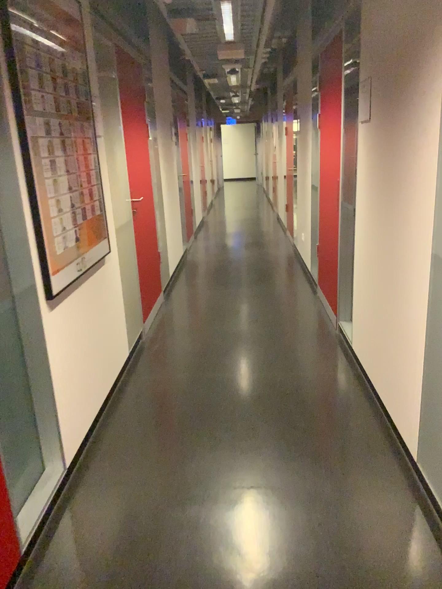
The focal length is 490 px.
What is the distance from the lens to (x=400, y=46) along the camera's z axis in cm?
200

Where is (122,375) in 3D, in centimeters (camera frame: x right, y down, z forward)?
(-63, 56, 318)

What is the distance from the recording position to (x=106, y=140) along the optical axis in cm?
311

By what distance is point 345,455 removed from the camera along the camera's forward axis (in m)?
2.26

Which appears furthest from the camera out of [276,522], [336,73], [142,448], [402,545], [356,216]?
[336,73]

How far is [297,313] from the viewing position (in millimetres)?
4188

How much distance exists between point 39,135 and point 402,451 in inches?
80.2

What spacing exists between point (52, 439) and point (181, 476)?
582 mm

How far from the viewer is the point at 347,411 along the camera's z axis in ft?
8.58

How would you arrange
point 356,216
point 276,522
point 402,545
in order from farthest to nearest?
point 356,216, point 276,522, point 402,545

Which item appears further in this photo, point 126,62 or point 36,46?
point 126,62

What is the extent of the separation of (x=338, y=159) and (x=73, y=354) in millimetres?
2353

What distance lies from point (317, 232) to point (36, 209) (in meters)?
2.59

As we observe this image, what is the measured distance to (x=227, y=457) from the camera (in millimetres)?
2291

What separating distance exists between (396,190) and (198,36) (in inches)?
120

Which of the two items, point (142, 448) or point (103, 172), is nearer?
point (142, 448)

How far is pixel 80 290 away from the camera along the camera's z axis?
235 centimetres

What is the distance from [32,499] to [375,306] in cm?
185

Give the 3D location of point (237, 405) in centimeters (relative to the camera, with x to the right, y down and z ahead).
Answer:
(10, 66, 275)

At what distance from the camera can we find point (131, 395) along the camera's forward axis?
9.50ft

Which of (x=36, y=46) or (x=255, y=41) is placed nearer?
(x=36, y=46)

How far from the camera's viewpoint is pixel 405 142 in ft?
6.58

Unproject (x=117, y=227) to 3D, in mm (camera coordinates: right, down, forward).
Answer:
(-677, -398, 3236)
